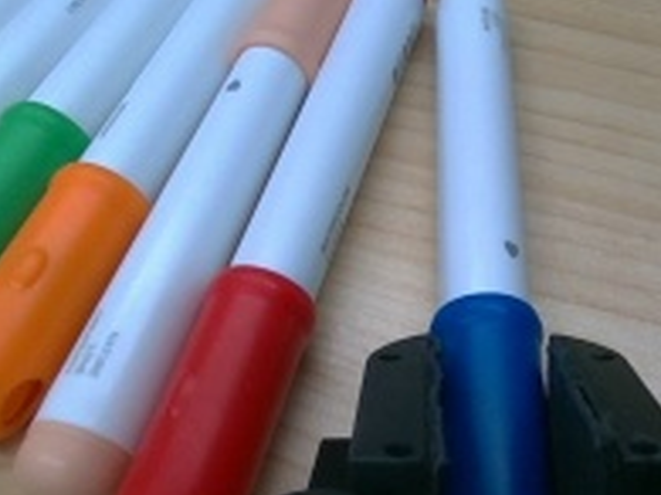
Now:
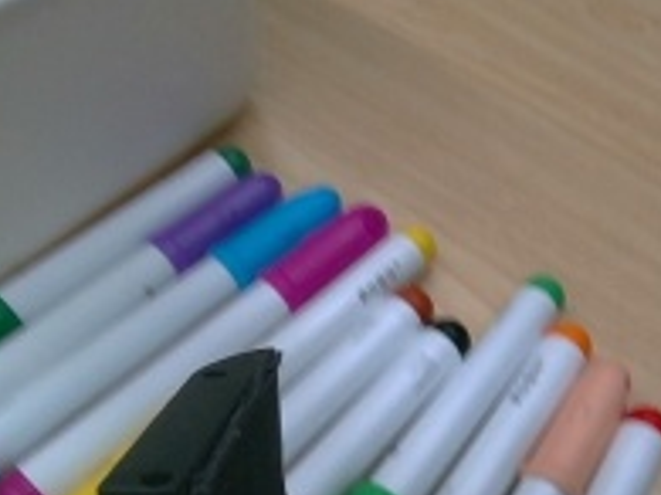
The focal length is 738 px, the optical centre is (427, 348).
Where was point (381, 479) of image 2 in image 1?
[38, 96]
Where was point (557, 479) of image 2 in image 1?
[280, 44]
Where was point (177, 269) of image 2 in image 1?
out of view
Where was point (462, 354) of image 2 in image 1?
out of view
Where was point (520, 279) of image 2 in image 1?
out of view
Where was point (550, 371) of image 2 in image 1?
out of view
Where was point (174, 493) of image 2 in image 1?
on the gripper
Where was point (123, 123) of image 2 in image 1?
out of view
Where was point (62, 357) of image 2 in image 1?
out of view
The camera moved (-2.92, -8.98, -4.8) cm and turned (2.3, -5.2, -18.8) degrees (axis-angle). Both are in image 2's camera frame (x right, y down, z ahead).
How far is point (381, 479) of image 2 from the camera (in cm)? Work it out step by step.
Same point in image 1: (38, 96)
Lens distortion: small
Corrected for the turn = (38, 96) rotated by (-2.3, 5.2, 18.8) degrees = (214, 42)
Parallax in y = 42 - 479 = -437 px
Pixels from centre = 42 - 348 = -306 px
Depth = (focal length * move down - pixels from centre * move ahead) / parallax = (738 * (-8.98) - (-306) * (-4.8)) / (-437) = (-6627.24 - 1468.8) / (-437) = -8096.04 / (-437) = 18.5 cm
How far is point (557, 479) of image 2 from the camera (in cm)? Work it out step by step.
Same point in image 1: (280, 44)
Lens distortion: small
Corrected for the turn = (280, 44) rotated by (-2.3, 5.2, 18.8) degrees = (447, 60)
Parallax in y = 60 - 479 = -419 px
Pixels from centre = 60 - 348 = -288 px
Depth = (focal length * move down - pixels from centre * move ahead) / parallax = (738 * (-8.98) - (-288) * (-4.8)) / (-419) = (-6627.24 - 1382.4) / (-419) = -8009.64 / (-419) = 19.1 cm
